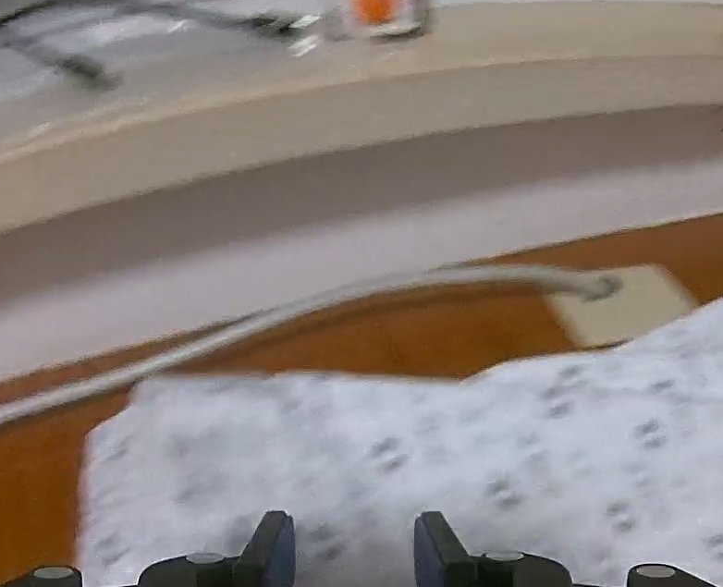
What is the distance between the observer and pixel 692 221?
39.5cm

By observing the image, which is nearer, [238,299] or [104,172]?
[104,172]

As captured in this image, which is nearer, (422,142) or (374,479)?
(374,479)

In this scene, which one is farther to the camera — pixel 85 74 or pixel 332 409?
pixel 85 74

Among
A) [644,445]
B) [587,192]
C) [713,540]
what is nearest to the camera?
[713,540]

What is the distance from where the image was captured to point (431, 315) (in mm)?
323

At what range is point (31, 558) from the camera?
211mm

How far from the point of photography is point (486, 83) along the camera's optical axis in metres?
0.268

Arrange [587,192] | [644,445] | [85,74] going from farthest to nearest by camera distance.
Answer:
[587,192] → [85,74] → [644,445]

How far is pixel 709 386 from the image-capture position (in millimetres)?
239

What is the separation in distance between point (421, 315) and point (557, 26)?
0.167m

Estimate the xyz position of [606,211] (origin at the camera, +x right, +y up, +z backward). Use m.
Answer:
(0.136, 0.048, -0.374)

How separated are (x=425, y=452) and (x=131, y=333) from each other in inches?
6.45

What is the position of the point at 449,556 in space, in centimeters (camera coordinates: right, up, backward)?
(1.5, -4.5, -11.4)

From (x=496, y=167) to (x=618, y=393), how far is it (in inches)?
5.69

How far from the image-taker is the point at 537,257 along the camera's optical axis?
0.361m

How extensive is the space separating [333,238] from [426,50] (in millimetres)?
98

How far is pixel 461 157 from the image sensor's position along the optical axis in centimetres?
33.2

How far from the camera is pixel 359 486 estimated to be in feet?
0.668

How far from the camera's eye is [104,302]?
304 millimetres

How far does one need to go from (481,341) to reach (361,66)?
5.03 inches

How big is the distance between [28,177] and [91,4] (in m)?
0.131

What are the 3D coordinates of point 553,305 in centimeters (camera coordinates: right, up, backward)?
(9.0, -0.5, -32.4)
